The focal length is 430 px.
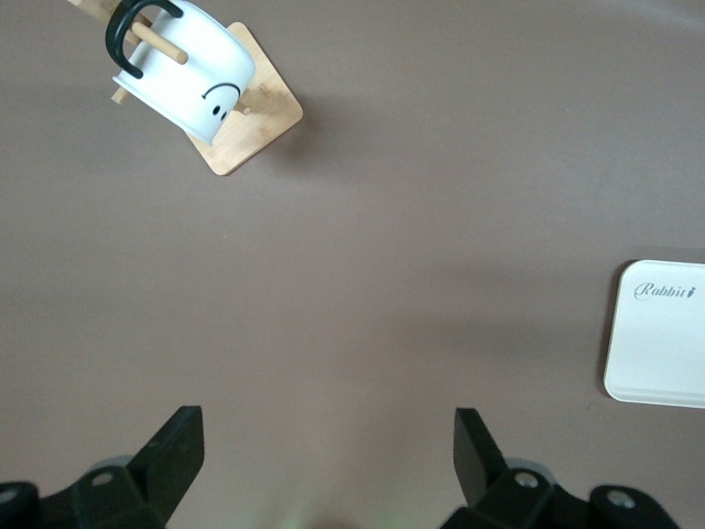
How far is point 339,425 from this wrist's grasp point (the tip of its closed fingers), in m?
0.557

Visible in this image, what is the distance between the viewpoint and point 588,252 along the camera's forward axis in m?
0.634

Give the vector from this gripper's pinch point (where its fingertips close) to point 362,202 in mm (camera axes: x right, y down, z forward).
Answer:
(21, -162, 473)

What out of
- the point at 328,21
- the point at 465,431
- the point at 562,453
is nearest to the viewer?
the point at 465,431

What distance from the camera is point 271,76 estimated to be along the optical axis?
61.2 cm

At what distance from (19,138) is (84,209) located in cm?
14.2

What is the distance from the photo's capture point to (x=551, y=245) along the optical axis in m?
0.635

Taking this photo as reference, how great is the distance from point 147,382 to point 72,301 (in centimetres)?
17.6

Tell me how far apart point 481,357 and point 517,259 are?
0.526 ft

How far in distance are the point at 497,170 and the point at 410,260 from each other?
0.600 ft

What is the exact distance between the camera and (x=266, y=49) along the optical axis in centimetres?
61.3

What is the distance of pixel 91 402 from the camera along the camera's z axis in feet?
2.298

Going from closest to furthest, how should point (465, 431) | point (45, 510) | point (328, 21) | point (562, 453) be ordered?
point (45, 510)
point (465, 431)
point (328, 21)
point (562, 453)

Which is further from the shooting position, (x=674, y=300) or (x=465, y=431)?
(x=674, y=300)

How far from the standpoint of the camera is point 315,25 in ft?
1.988

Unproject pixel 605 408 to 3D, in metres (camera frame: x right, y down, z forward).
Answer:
(0.391, 0.218, 0.664)

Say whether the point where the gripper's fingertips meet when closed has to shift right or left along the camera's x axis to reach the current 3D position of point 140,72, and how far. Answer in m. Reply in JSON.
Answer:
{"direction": "left", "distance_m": 0.162}

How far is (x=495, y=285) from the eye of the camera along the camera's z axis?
647 millimetres

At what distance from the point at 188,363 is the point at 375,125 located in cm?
47.1

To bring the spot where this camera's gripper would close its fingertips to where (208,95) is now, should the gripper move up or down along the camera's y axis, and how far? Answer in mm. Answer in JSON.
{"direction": "up", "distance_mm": 209}

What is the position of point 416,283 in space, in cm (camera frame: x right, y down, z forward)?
(9.3, 2.2, 65.1)

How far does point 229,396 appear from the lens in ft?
2.259

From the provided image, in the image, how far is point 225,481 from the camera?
710mm

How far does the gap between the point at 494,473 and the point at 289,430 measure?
63.2cm

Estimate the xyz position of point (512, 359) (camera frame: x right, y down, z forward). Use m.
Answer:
(0.243, 0.141, 0.661)

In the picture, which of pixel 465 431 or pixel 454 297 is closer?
pixel 465 431
